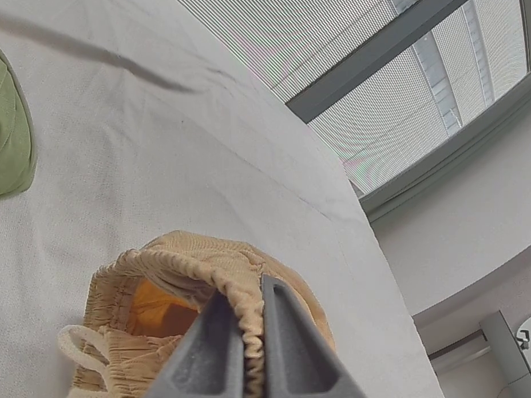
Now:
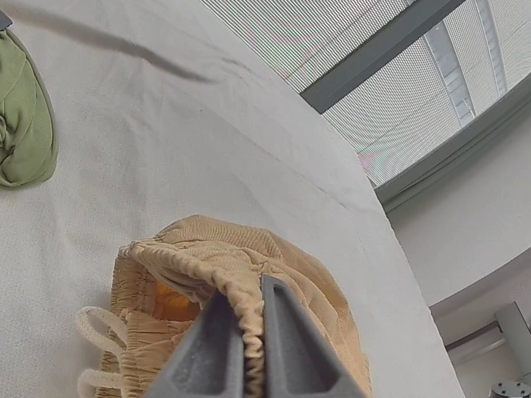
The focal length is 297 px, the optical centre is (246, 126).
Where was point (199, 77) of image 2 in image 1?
[183, 87]
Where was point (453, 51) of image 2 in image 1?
[441, 61]
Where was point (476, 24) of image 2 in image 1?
[464, 34]
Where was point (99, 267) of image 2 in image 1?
[75, 277]
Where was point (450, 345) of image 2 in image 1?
[433, 354]
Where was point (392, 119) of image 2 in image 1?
[377, 130]
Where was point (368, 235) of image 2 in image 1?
[350, 245]
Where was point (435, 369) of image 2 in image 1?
[417, 378]
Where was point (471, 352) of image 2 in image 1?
[455, 361]
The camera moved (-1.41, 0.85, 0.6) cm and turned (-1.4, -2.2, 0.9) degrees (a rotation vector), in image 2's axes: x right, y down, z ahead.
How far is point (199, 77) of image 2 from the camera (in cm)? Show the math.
Match in image 1: (183, 87)
Lens distortion: small
Without the rotation = (183, 87) rotated by (1.4, 2.2, -0.9) degrees = (194, 81)
Disparity in x = 194 − 199 = -5 px, too small to triangulate
Depth ≈ 61.0 cm
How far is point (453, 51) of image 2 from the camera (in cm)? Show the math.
Match in image 1: (441, 61)
Lens distortion: too large to triangulate
Depth ≈ 143.5 cm
